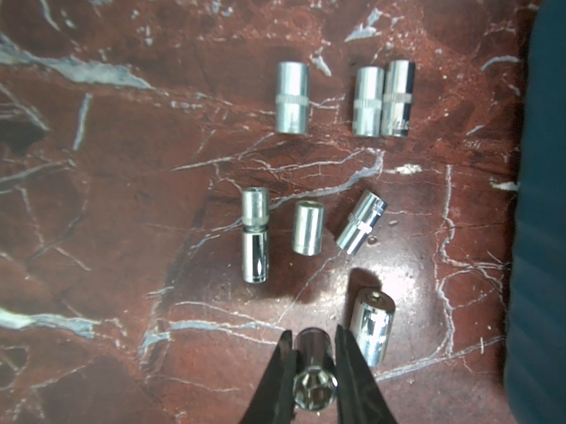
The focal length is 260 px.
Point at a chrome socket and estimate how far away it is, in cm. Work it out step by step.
Position in the image: (373, 317)
Edge pixels: (350, 322), (389, 331)
Apparent span = sqrt((389 - 350)^2 + (331 - 322)^2) = 40 px
True span ≈ 1.7 cm
Depth = focal length * true span / apparent span = 260 * 1.7 / 40 = 11.1 cm
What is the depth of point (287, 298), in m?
0.12
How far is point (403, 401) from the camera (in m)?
0.14
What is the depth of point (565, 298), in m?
0.09
